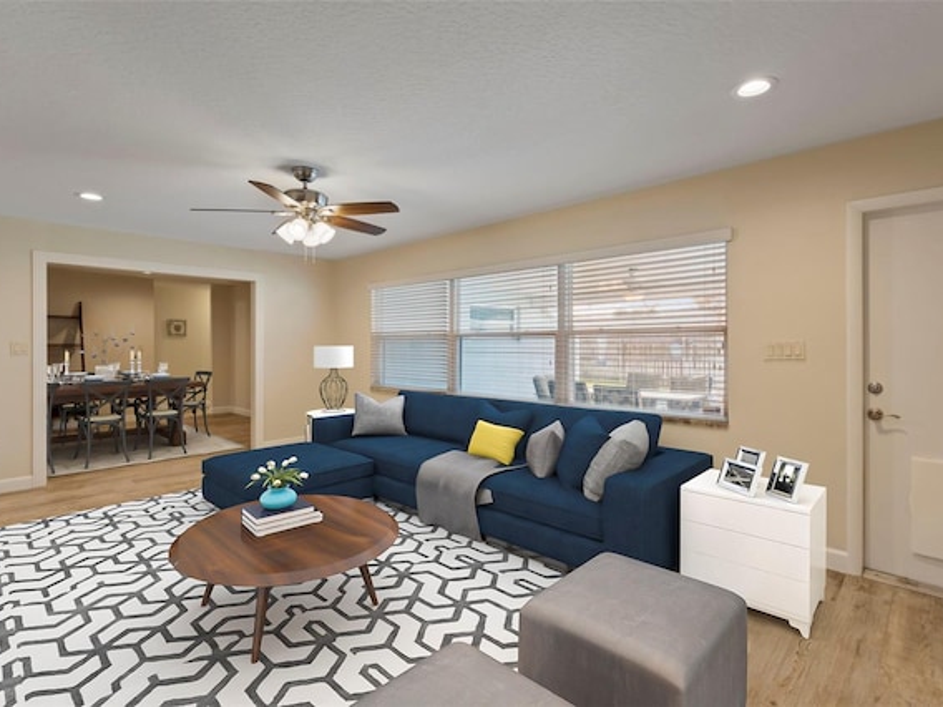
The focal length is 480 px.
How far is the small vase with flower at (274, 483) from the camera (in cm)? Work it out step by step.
Edge pixels: (259, 504), (307, 472)
Physical size ≈ 31.2 cm
Apparent size = √((307 − 259)² + (504 − 472)²) = 58 px
Distance = focal length × physical size / apparent size = 480 × 31.2 / 58 = 258.2 cm
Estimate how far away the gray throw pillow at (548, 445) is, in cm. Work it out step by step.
Edge pixels: (556, 420), (538, 478)
Physical size ≈ 41.4 cm
Apparent size = √((556 − 538)² + (478 − 420)²) = 61 px
Distance = focal length × physical size / apparent size = 480 × 41.4 / 61 = 325.8 cm
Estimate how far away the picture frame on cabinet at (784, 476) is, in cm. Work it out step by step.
Edge pixels: (793, 459), (780, 498)
Physical size ≈ 20.7 cm
Apparent size = √((793 − 780)² + (498 − 459)²) = 41 px
Distance = focal length × physical size / apparent size = 480 × 20.7 / 41 = 242.3 cm
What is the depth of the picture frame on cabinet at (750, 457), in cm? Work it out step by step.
Edge pixels: (736, 451), (764, 463)
Physical size ≈ 16.2 cm
Apparent size = √((764 − 736)² + (463 − 451)²) = 30 px
Distance = focal length × physical size / apparent size = 480 × 16.2 / 30 = 259.2 cm
